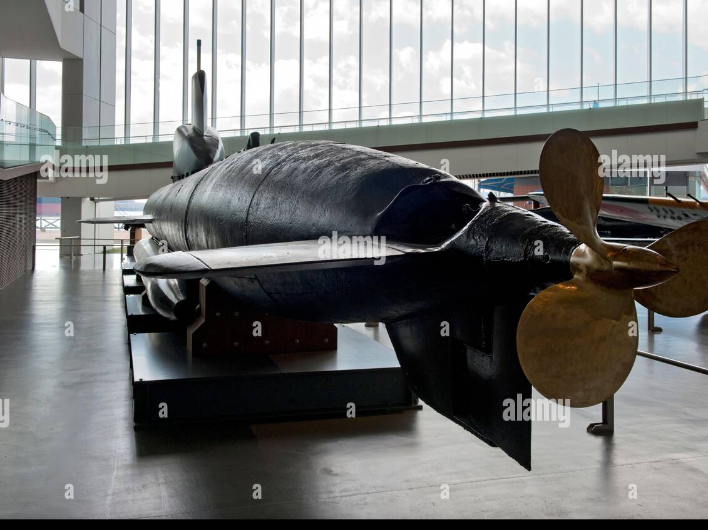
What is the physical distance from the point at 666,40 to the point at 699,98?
5.37m

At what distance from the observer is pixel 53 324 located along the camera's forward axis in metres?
10.5

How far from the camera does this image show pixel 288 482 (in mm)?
4358

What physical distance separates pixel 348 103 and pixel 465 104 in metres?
6.79

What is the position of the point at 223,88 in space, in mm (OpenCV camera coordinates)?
(-5538, -7482, 27317)

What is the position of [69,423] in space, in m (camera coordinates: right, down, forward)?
(-2.49, 1.39, 5.59)

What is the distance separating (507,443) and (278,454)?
214 centimetres

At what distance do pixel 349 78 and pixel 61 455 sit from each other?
24.4 m

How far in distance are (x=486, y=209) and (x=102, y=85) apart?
26.0 meters

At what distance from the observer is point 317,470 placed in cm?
459

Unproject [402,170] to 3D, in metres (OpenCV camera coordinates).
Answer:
(0.29, -0.57, 3.87)

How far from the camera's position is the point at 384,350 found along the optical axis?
628 cm

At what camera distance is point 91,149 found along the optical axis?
75.3ft

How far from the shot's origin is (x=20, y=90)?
2587cm

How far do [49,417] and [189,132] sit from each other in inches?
183

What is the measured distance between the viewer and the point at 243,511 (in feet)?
12.8

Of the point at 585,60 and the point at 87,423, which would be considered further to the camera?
the point at 585,60

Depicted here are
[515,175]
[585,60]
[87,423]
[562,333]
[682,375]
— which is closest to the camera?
[562,333]

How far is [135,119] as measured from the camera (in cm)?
2761

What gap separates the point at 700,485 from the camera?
14.2ft

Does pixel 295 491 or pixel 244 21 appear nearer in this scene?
pixel 295 491

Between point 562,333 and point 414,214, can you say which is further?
point 414,214

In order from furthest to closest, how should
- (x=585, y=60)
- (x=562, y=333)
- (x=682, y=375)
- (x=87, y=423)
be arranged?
(x=585, y=60) → (x=682, y=375) → (x=87, y=423) → (x=562, y=333)
